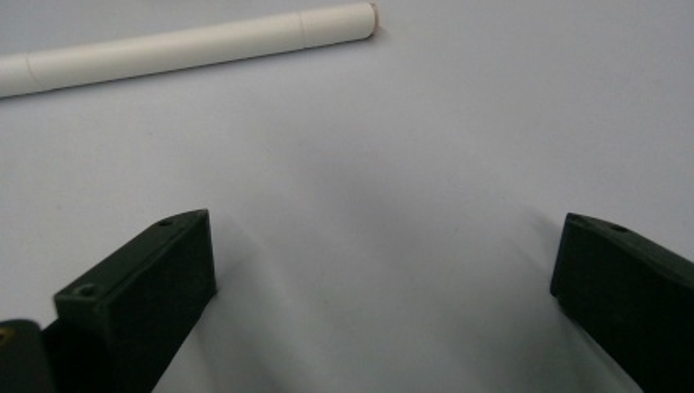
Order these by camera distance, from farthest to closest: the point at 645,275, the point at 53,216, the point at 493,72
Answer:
the point at 493,72 → the point at 53,216 → the point at 645,275

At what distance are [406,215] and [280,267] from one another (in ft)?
0.112

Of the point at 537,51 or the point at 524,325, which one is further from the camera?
the point at 537,51

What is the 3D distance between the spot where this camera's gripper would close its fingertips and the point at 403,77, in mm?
46

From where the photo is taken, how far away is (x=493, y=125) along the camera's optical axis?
0.108 metres

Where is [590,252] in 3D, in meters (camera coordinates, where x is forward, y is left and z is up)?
(0.072, -0.049, -0.012)

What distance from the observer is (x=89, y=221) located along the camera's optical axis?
0.301 feet

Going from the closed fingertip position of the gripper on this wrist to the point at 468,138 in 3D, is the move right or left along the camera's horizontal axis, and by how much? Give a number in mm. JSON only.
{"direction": "right", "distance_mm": 26}

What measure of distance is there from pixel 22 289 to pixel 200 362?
1.92 inches

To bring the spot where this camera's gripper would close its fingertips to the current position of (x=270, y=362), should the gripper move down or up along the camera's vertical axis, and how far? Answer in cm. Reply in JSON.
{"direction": "down", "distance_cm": 3.0}

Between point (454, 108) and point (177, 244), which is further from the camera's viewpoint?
point (454, 108)

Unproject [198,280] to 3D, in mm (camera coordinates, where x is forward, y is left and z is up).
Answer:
(76, 32, -18)

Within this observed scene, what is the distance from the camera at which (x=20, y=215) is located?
0.093 metres

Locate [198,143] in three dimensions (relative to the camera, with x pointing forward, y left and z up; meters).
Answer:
(0.101, 0.042, 0.015)

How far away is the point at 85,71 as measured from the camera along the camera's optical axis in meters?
0.118

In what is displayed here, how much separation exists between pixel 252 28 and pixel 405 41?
2.09 inches

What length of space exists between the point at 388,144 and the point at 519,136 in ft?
0.125

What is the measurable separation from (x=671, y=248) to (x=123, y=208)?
0.463 feet

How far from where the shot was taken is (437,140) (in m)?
0.102

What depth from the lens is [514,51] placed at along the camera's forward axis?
0.124m

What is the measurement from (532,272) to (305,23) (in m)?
0.105

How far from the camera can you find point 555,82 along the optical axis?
0.377 ft

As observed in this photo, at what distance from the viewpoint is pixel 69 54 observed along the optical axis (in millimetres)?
116

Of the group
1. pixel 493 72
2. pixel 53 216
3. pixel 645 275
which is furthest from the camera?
pixel 493 72

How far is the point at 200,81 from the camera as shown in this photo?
0.115 m

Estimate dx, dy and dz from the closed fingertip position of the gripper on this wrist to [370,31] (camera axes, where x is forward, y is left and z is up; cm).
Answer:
(0.7, 0.1, 6.2)

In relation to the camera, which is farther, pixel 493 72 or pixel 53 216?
pixel 493 72
